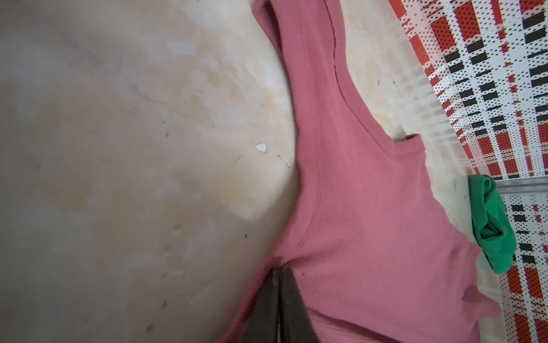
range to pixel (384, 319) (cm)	14.1
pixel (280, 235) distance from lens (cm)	10.6
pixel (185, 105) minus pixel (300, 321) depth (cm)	2.5
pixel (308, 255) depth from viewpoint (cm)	11.2
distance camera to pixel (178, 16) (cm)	9.1
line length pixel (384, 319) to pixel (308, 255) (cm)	8.7
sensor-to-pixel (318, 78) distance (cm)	13.5
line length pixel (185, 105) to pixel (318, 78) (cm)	9.1
